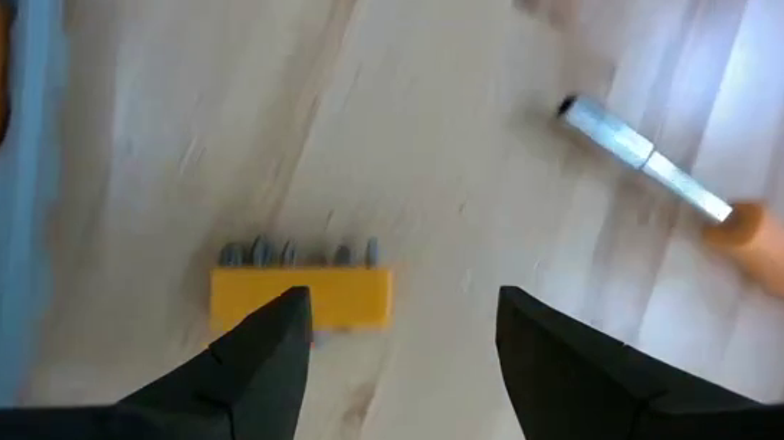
Prompt: Does the orange handle lie closer than 0.07 m to the tips of the claw? Write 1 for yes and 0 for no.
Response: 0

Prompt: fingertips to the yellow bit holder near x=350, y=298, forward component along the tool axis only? Tell me briefly.
Response: 0.016 m more.

Prompt: For alignment with the yellow bit holder, would you move the gripper left or right? Tell me briefly.
Response: Left, I think.

